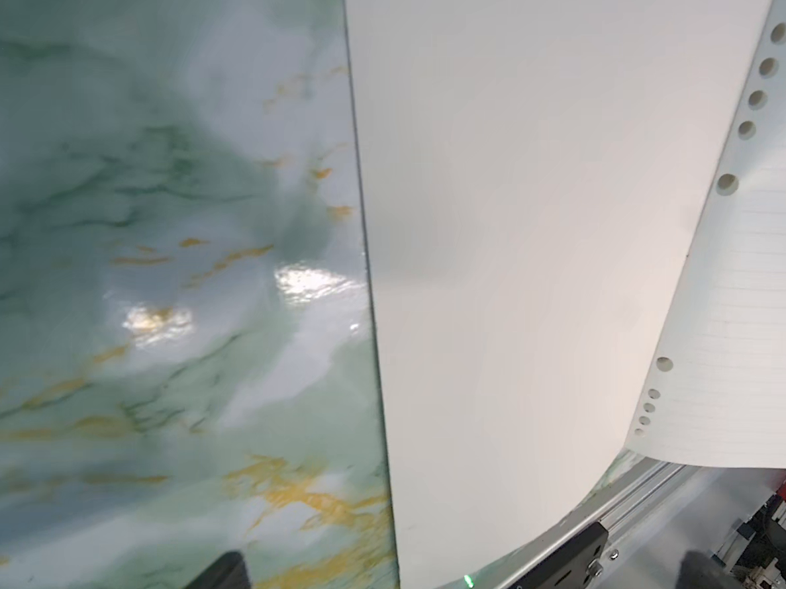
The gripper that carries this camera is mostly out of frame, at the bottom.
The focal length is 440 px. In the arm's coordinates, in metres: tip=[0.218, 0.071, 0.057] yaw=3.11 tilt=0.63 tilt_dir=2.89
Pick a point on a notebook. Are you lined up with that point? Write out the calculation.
Notebook: at (717, 189)
Where the gripper would land, going straight down: (350, 426)
Offset right in the picture ≈ 0.166 m
Offset up in the picture ≈ 0.035 m
Picture right, in the arm's axes = (cos(yaw), sin(yaw)) = (cos(3.11), sin(3.11)) = (-1.000, 0.032)
Picture up, in the arm's axes = (-sin(yaw), cos(yaw)) = (-0.032, -1.000)
Move = offset right · picture right + offset up · picture up = 0.166 · (-1.000, 0.032) + 0.035 · (-0.032, -1.000) = (-0.167, -0.030) m
Goal = tip + move = (0.218, 0.071) + (-0.167, -0.030) = (0.051, 0.041) m
Length of the move = √((-0.167)² + (-0.030)²) = 0.170 m
Lined up (within 0.02 m)? 0.170 ≥ 0.02, so no
